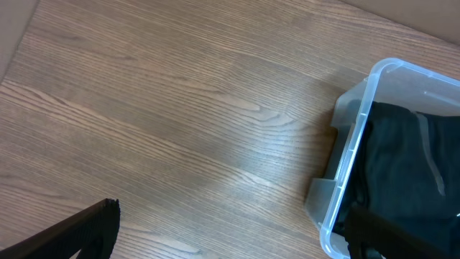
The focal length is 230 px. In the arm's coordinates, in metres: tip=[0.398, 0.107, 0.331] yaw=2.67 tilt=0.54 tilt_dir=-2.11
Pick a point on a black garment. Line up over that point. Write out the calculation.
Black garment: at (393, 185)
Going straight down, the gripper lands at: (223, 163)
Offset right in the picture ≈ 0.232 m
Offset up in the picture ≈ -0.022 m
Picture right, in the arm's axes = (cos(yaw), sin(yaw)) = (cos(2.67), sin(2.67)) = (-0.891, 0.454)
Picture up, in the arm's axes = (-sin(yaw), cos(yaw)) = (-0.454, -0.891)
Move = offset right × picture right + offset up × picture up = 0.232 × (-0.891, 0.454) + (-0.022) × (-0.454, -0.891) = (-0.197, 0.125) m
Target = tip + move = (0.398, 0.107) + (-0.197, 0.125) = (0.201, 0.232) m
Length of the move = √((-0.197)² + 0.125²) = 0.233 m
Lined up to begin with (within 0.02 m)? 0.233 ≥ 0.02, so no
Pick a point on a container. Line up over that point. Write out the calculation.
Container: at (401, 85)
Going straight down, the gripper lands at: (223, 163)
Offset right in the picture ≈ 0.264 m
Offset up in the picture ≈ 0.125 m
Picture right, in the arm's axes = (cos(yaw), sin(yaw)) = (cos(2.67), sin(2.67)) = (-0.891, 0.454)
Picture up, in the arm's axes = (-sin(yaw), cos(yaw)) = (-0.454, -0.891)
Move = offset right × picture right + offset up × picture up = 0.264 × (-0.891, 0.454) + 0.125 × (-0.454, -0.891) = (-0.292, 0.008) m
Target = tip + move = (0.398, 0.107) + (-0.292, 0.008) = (0.106, 0.115) m
Length of the move = √((-0.292)² + 0.008²) = 0.292 m
Lined up to begin with (within 0.02 m)? 0.292 ≥ 0.02, so no
